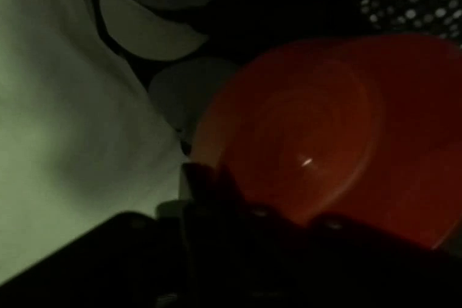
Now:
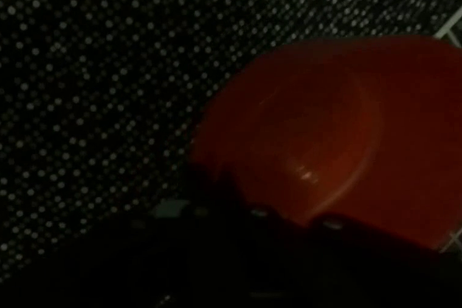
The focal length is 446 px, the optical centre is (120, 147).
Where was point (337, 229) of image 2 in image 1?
on the gripper
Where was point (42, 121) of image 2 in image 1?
out of view
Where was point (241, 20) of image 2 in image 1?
out of view
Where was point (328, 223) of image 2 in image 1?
on the gripper
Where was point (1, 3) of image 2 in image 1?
out of view
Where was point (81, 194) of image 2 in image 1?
out of view
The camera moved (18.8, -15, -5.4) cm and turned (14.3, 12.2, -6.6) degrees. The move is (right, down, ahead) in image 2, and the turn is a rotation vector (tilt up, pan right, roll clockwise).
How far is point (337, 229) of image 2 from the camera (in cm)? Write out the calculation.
Match in image 1: it moves with the camera, so can't triangulate
Depth by eye: about 11.9 cm
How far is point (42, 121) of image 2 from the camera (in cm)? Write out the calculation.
Match in image 1: out of view, so can't triangulate
Depth by eye: about 28.6 cm
